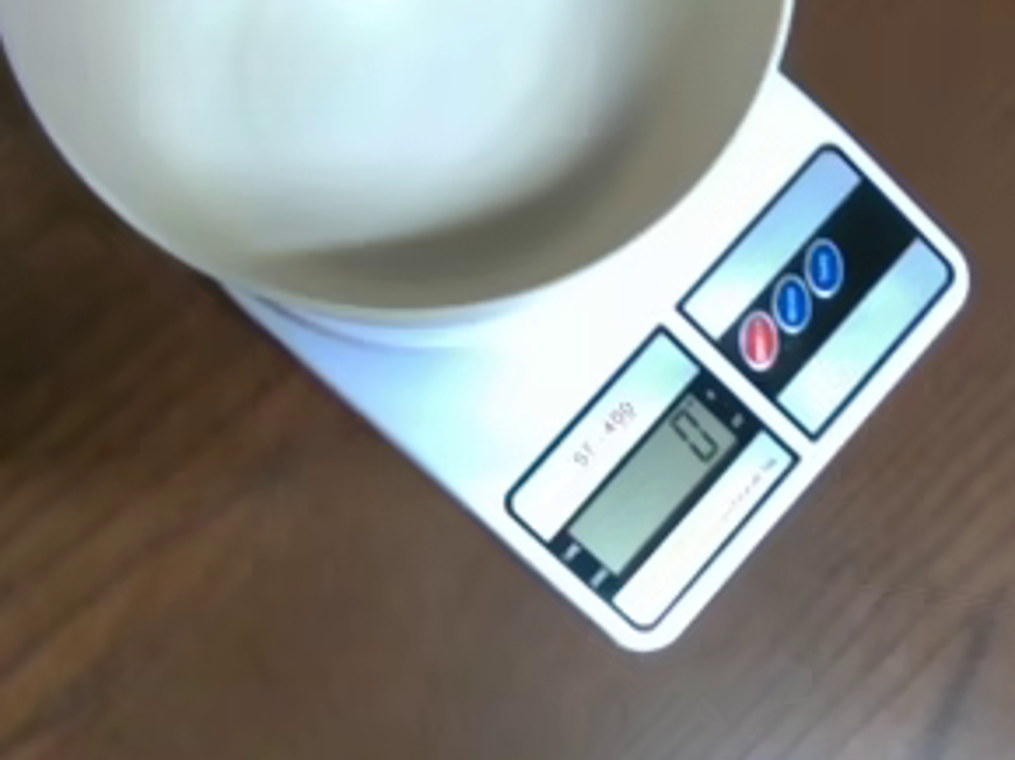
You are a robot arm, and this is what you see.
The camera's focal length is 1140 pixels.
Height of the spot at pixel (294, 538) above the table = 0.00 metres
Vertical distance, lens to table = 0.33 metres
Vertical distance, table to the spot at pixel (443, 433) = 0.02 metres
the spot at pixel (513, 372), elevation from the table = 0.02 metres
